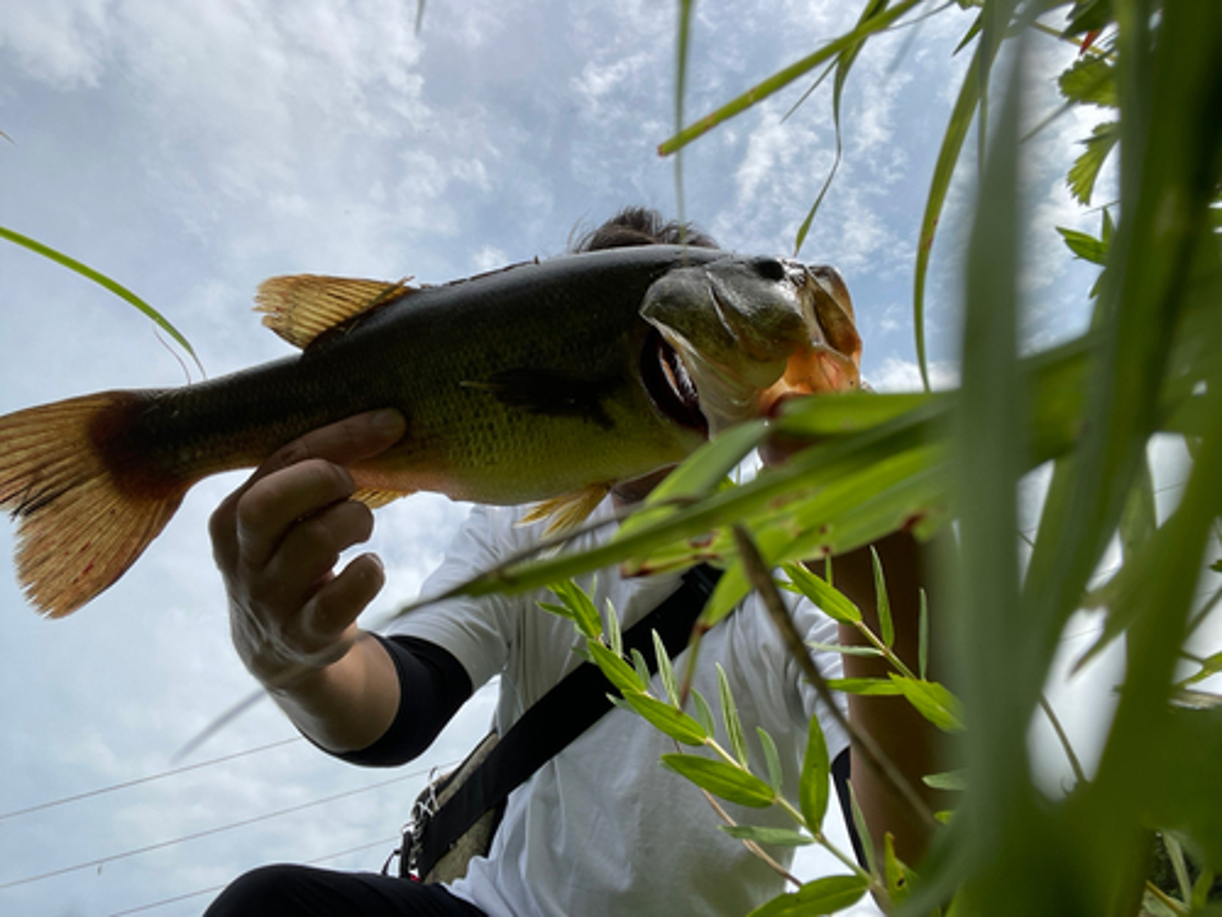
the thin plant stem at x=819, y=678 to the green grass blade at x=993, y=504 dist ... 8 cm.
